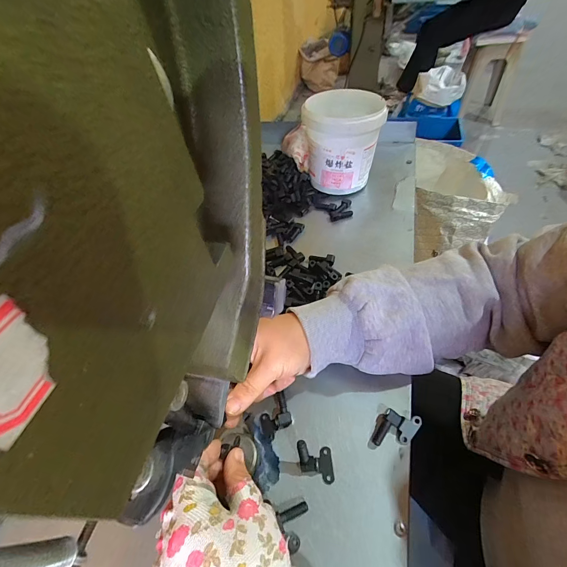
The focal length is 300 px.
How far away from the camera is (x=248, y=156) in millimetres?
135

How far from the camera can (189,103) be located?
13.1 cm

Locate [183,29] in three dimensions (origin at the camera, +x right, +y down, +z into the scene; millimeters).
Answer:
(-39, -98, 118)

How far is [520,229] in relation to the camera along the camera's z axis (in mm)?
1570

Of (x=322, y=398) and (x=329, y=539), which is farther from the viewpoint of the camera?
(x=322, y=398)

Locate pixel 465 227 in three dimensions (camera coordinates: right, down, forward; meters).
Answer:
(0.377, -0.117, 0.631)

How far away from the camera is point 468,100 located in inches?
80.45

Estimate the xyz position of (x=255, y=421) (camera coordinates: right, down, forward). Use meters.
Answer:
(-0.029, 0.141, 0.311)

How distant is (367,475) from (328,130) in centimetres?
42.1

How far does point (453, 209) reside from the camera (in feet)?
2.054

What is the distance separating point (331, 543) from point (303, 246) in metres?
0.332

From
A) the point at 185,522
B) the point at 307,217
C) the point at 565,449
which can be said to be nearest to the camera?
the point at 185,522

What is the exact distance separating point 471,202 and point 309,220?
36.0 cm

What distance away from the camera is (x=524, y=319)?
11.20 inches

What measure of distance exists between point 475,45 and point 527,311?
7.634 ft

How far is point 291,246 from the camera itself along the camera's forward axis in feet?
1.487

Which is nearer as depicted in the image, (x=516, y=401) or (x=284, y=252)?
(x=516, y=401)

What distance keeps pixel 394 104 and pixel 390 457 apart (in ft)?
8.482

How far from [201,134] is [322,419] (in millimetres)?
279

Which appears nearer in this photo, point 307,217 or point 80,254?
point 80,254

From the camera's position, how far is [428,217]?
2.198ft

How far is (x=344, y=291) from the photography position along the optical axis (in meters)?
0.299

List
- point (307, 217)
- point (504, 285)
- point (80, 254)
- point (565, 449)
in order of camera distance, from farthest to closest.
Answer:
point (307, 217) > point (504, 285) > point (565, 449) > point (80, 254)
